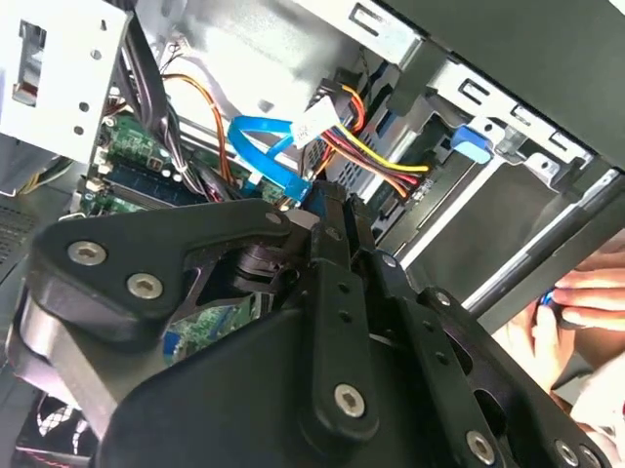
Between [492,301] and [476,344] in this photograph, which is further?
[492,301]

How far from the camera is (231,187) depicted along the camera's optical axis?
0.268 m

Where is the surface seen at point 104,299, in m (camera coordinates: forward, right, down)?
(0.064, -0.034, 0.011)

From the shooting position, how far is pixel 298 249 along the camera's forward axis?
0.379 feet

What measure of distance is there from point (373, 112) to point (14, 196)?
28.0 cm

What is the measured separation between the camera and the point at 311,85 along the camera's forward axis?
0.969 ft

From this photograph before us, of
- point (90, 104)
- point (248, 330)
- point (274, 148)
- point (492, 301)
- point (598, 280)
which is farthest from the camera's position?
point (598, 280)

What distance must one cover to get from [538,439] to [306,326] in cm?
5.3

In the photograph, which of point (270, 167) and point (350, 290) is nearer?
point (350, 290)

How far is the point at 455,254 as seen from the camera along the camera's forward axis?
9.79 inches

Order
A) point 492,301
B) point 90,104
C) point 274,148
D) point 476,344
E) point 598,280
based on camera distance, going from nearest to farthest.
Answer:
point 476,344, point 90,104, point 492,301, point 274,148, point 598,280

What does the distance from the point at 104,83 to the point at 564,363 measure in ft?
1.779

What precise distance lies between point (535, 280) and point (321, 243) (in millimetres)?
137

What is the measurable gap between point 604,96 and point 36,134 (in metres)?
0.208

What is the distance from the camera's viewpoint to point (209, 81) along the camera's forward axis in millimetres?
289

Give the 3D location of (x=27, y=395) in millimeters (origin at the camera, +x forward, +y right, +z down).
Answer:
(323, -238, 138)

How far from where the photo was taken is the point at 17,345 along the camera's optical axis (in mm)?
74

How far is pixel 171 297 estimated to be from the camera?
7.1 centimetres

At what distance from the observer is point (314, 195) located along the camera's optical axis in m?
0.146

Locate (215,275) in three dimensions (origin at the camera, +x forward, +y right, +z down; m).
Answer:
(0.104, -0.026, 0.012)

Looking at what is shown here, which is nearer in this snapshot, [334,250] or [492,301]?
[334,250]

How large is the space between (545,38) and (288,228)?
0.342 ft

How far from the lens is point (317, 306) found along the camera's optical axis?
0.080 metres
